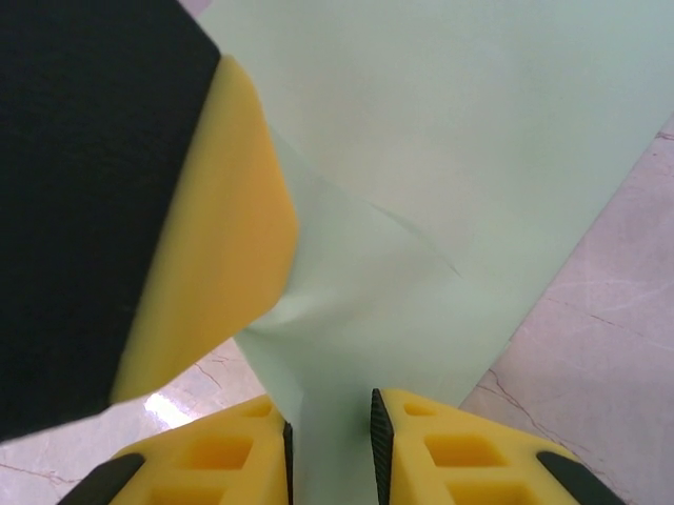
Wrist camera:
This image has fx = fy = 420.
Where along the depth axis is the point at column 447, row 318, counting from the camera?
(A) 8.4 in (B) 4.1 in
B
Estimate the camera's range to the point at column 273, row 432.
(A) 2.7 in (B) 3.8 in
A
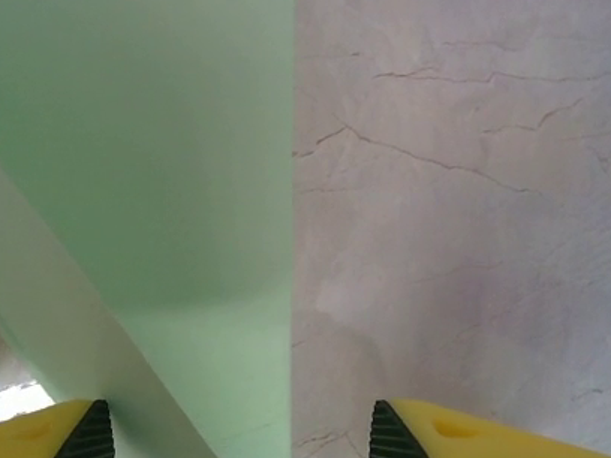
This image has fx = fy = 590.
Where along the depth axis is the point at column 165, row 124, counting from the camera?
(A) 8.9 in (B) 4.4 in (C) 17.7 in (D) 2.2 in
B
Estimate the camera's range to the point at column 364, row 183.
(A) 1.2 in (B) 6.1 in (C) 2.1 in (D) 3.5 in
B
